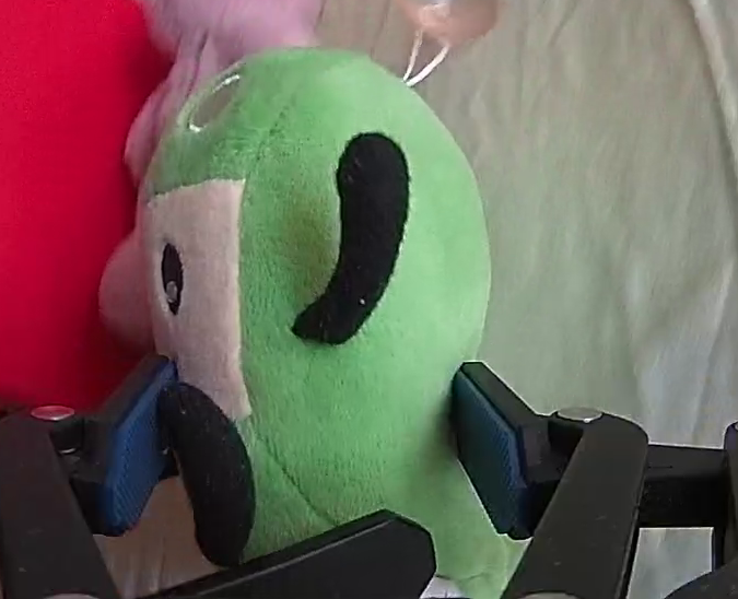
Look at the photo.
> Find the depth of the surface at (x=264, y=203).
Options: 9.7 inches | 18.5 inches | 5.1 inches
5.1 inches
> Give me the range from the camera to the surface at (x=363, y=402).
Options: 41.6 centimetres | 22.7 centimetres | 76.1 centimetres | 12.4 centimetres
12.4 centimetres
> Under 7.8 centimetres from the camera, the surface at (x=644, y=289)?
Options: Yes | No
No
